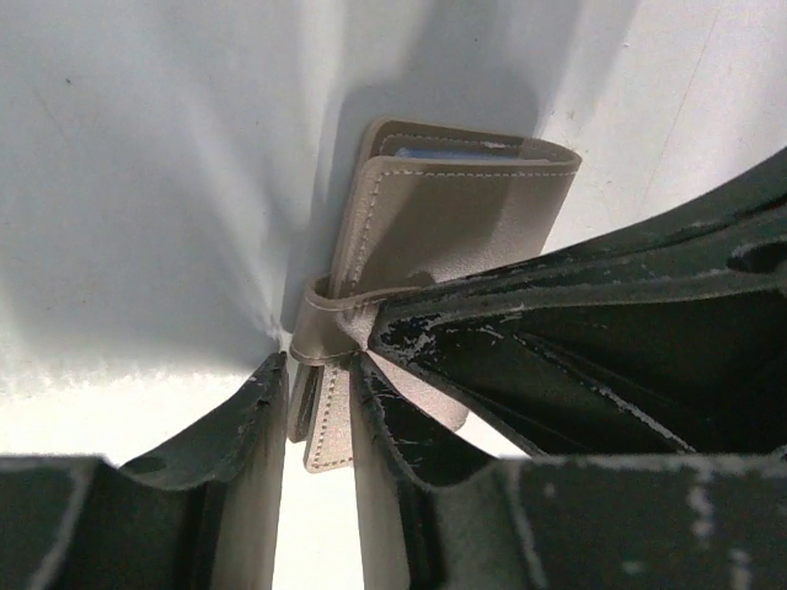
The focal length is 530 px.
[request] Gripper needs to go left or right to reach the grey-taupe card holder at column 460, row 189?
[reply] Right.
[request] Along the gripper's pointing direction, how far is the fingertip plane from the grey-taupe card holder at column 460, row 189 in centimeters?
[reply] 2.6 cm.
